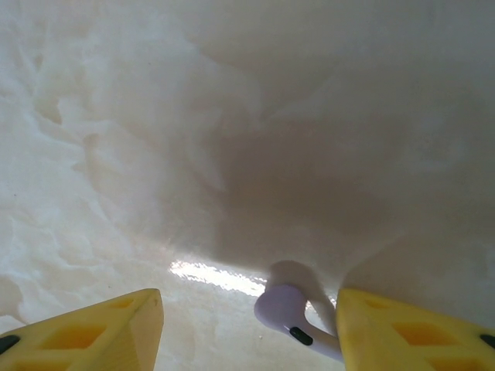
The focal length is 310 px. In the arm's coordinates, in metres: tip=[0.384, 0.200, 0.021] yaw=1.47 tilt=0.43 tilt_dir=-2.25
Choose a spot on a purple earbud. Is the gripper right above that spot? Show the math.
Purple earbud: at (281, 307)
Going straight down, the gripper lands at: (254, 296)
Gap right in the image ≈ 0.010 m
Gap up in the image ≈ 0.001 m
Image right, in the arm's axes = (cos(yaw), sin(yaw)) = (cos(1.47), sin(1.47)) = (0.101, 0.995)
Image up, in the arm's axes = (-sin(yaw), cos(yaw)) = (-0.995, 0.101)
Move = gap right × image right + gap up × image up = 0.010 × (0.101, 0.995) + 0.001 × (-0.995, 0.101) = (0.000, 0.010) m
Target = tip + move = (0.384, 0.200) + (0.000, 0.010) = (0.384, 0.210) m
Length of the move = √(0.000² + 0.010²) = 0.010 m
Lined up (within 0.02 m)? 0.010 < 0.02, so yes
